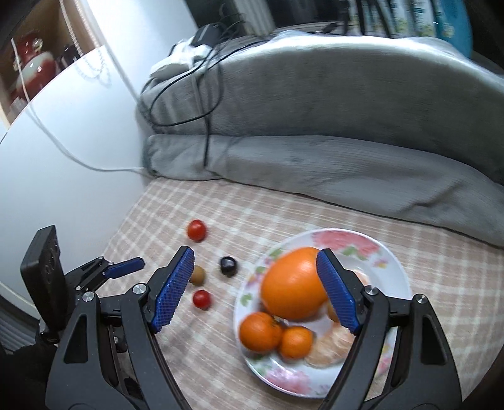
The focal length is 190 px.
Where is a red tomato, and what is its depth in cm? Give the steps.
Location: (197, 229)
Opposite edges: (189, 223), (204, 238)
Span in the image = √((204 - 189)² + (238 - 223)²) = 21 px
Actual span ≈ 3.2 cm
Distance from the camera = focal length · actual span / span in the image = 190 · 3.2 / 21 = 29.0 cm
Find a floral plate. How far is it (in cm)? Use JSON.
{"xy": [357, 251], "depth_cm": 18.1}
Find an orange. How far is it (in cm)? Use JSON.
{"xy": [293, 292], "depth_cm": 14.4}
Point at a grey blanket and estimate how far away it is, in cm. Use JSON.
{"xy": [394, 128], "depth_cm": 17.7}
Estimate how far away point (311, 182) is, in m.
0.252
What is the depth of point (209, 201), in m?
0.341
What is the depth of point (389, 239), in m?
0.195
